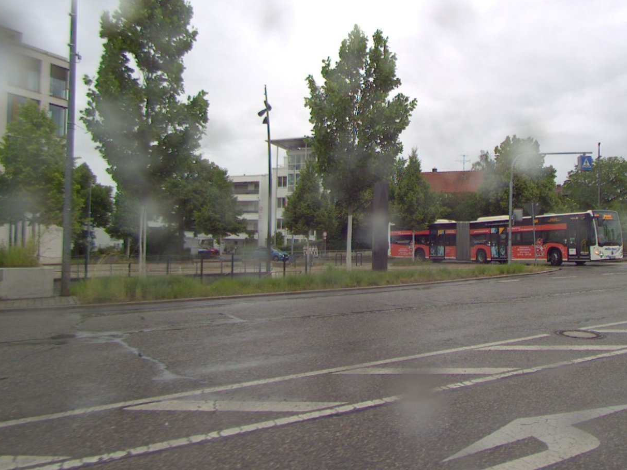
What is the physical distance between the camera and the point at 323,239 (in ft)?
194

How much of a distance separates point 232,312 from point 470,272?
424 inches

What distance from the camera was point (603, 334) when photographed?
22.8 ft

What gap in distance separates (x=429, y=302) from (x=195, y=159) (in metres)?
60.5

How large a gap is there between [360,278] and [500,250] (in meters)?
20.6

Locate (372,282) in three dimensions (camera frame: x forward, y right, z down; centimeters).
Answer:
(1431, 168, 128)

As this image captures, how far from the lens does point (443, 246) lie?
3626 centimetres

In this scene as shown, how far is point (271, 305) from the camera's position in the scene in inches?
389

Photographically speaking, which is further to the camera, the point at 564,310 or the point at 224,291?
the point at 224,291

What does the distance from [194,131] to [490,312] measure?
8.57 m

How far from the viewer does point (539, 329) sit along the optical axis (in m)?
7.21

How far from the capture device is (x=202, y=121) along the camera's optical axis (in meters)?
13.6

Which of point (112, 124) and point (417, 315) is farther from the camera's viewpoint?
point (112, 124)

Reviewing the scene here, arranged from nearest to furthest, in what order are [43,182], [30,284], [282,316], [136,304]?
[282,316] → [136,304] → [30,284] → [43,182]

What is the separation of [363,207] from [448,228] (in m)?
22.3

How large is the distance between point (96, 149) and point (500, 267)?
1425cm

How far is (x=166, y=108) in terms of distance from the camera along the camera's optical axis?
40.6ft

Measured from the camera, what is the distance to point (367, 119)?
15732mm

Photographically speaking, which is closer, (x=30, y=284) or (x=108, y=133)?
(x=30, y=284)

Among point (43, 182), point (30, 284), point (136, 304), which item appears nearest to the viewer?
point (136, 304)

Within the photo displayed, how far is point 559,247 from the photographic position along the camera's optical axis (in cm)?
2791

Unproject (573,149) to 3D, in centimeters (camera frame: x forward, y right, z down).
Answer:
(2900, 1549, -490)

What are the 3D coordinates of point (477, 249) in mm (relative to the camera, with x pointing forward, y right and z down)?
(33952, 11192, 941)
